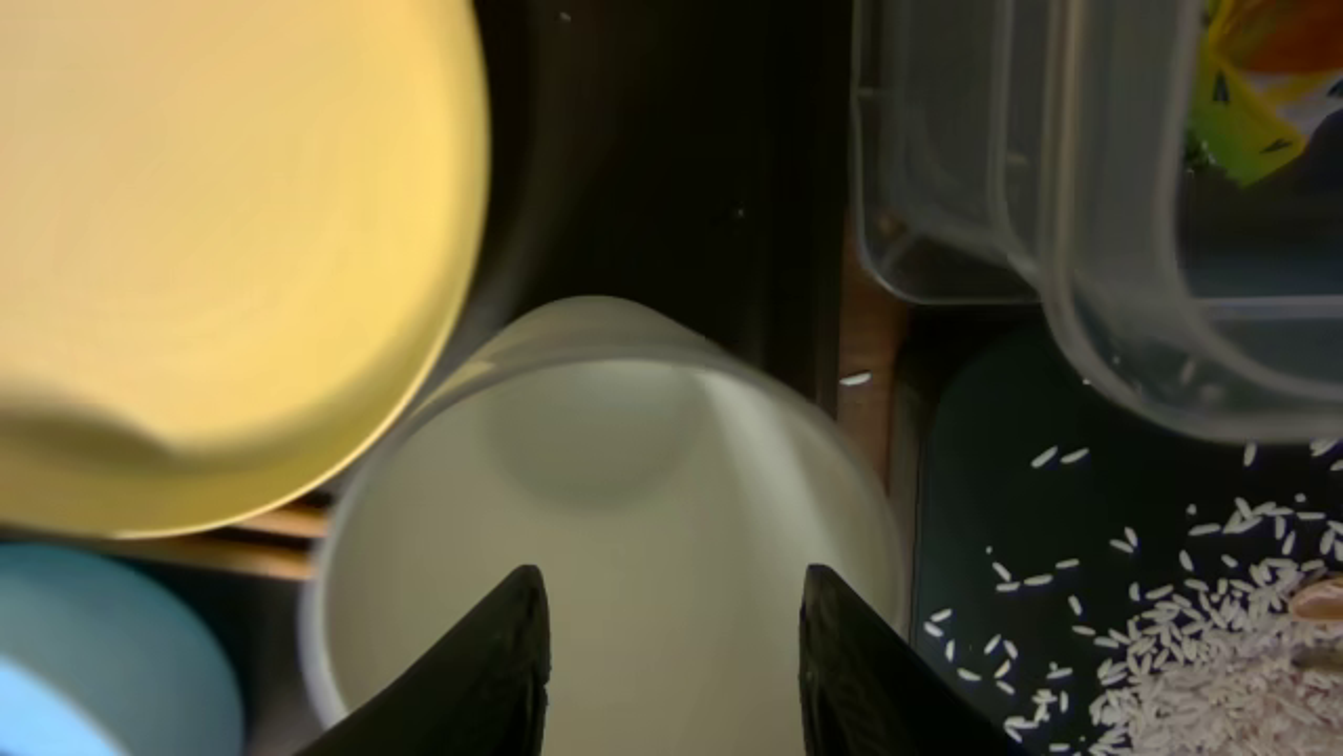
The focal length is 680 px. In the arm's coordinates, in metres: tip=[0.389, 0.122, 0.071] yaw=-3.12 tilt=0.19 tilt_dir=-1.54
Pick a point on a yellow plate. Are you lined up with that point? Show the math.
Yellow plate: at (244, 137)
Going straight down, the gripper lands at: (667, 447)
Offset right in the picture: about -0.095 m
Offset up in the picture: about 0.072 m
Picture right, in the arm's axes = (cos(yaw), sin(yaw)) = (cos(-3.12), sin(-3.12)) = (-1.000, -0.022)
Picture up, in the arm's axes = (-sin(yaw), cos(yaw)) = (0.022, -1.000)
Move = offset right * picture right + offset up * picture up = -0.095 * (-1.000, -0.022) + 0.072 * (0.022, -1.000) = (0.097, -0.070) m
Target = tip + move = (0.389, 0.122) + (0.097, -0.070) = (0.486, 0.052) m
Distance to move = sqrt(0.097^2 + (-0.070)^2) = 0.120 m
Lined up (within 0.02 m)? 0.120 >= 0.02, so no
